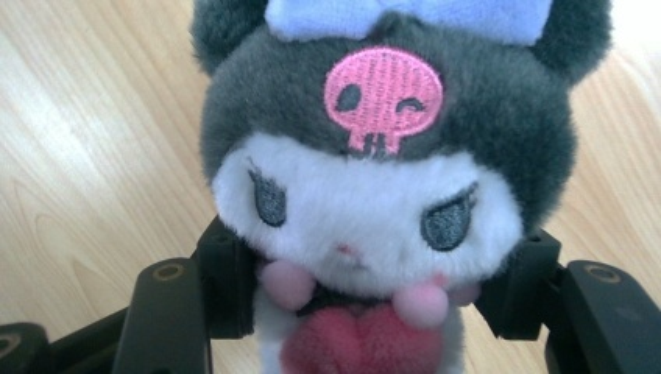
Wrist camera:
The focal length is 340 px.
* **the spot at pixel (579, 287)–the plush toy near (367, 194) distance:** 1.7 in
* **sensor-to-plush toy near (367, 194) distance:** 2.5 in
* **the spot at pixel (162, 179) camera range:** 9.9 in
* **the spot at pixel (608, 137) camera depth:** 10.6 in
